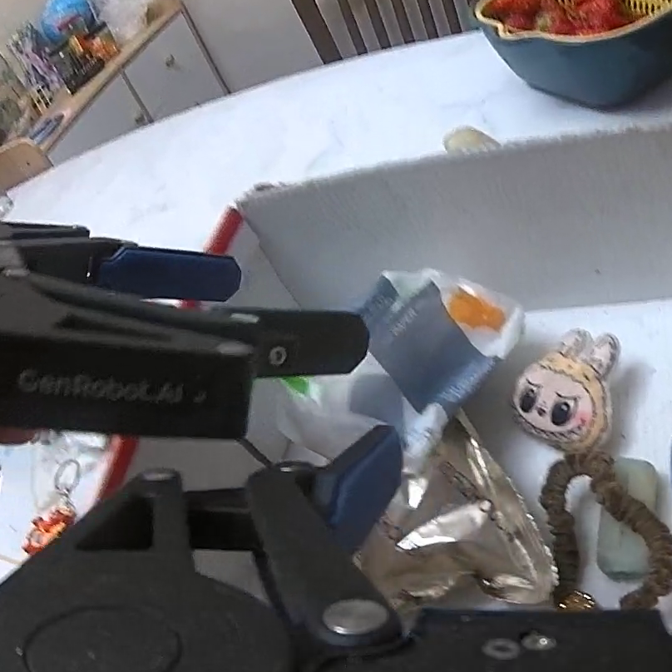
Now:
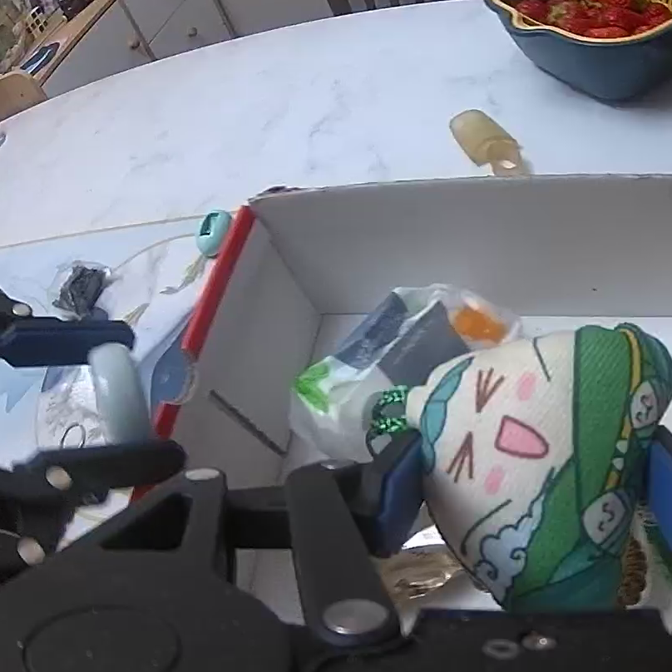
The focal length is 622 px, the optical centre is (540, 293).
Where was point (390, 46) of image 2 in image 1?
[383, 84]
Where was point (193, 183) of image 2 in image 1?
[191, 226]
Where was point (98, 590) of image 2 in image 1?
on the gripper
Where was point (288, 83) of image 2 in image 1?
[284, 127]
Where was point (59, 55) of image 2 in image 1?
[64, 125]
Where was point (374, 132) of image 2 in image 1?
[369, 161]
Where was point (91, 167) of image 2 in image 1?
[93, 222]
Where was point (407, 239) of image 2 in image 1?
[396, 231]
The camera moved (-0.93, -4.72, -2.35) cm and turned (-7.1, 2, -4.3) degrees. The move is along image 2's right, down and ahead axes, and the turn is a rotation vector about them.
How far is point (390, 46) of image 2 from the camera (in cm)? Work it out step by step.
In image 1: (383, 84)
Lens distortion: too large to triangulate
Depth ~ 58.0 cm
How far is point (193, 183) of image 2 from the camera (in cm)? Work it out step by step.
In image 1: (191, 226)
Lens distortion: too large to triangulate
Depth ~ 50.9 cm
